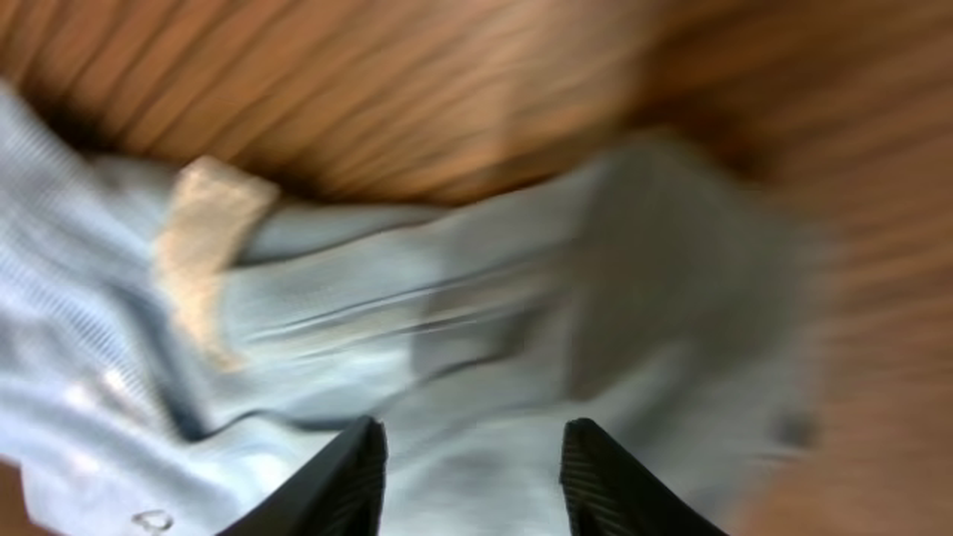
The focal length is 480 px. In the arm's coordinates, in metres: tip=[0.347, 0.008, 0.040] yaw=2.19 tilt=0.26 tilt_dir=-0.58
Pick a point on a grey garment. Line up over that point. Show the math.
Grey garment: at (590, 297)
Where the gripper would land: (504, 337)
Offset right in the picture ≈ 0.020 m
Offset up in the picture ≈ 0.012 m
Picture right, in the arm's axes = (cos(yaw), sin(yaw)) = (cos(2.19), sin(2.19)) = (-0.580, 0.814)
Picture up, in the arm's axes = (-sin(yaw), cos(yaw)) = (-0.814, -0.580)
Move = offset right * picture right + offset up * picture up = 0.020 * (-0.580, 0.814) + 0.012 * (-0.814, -0.580) = (-0.021, 0.009) m
Target = tip + move = (0.347, 0.008) + (-0.021, 0.009) = (0.326, 0.017) m
Distance to move = sqrt((-0.021)^2 + 0.009^2) = 0.023 m
Lined up before the move (within 0.02 m)? 0.023 >= 0.02, so no
